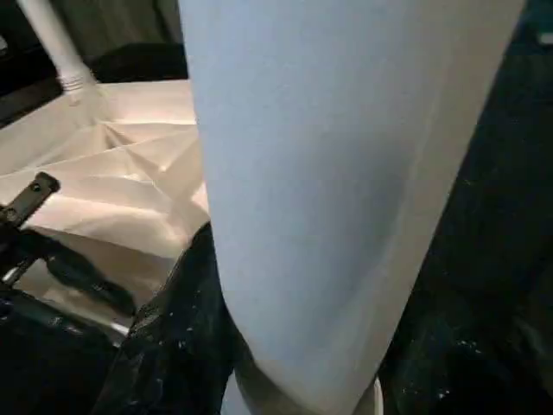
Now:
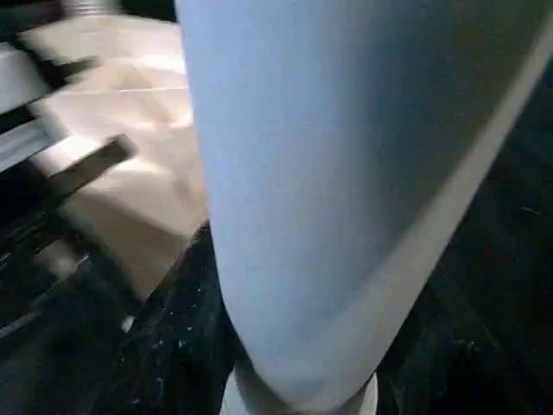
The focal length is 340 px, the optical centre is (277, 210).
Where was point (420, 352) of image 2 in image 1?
on the gripper
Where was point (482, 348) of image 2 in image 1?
on the gripper
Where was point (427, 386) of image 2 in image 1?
on the gripper
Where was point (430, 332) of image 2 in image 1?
on the gripper
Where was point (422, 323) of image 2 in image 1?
on the gripper
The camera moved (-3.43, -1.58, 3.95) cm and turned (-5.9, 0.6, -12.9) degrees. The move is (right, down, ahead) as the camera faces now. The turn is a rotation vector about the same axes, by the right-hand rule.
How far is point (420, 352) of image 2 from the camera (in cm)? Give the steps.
Match in image 1: it moves with the camera, so can't triangulate
Depth ≈ 6.8 cm
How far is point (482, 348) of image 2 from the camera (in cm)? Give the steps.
Match in image 1: it moves with the camera, so can't triangulate
Depth ≈ 5.8 cm
